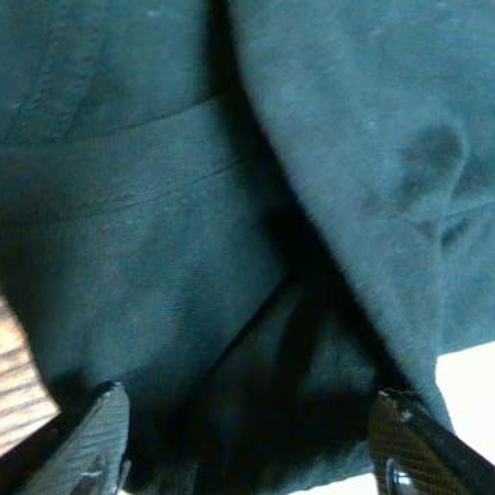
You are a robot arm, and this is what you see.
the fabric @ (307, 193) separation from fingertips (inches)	2.5
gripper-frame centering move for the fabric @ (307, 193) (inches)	right by 0.7, then up by 1.2
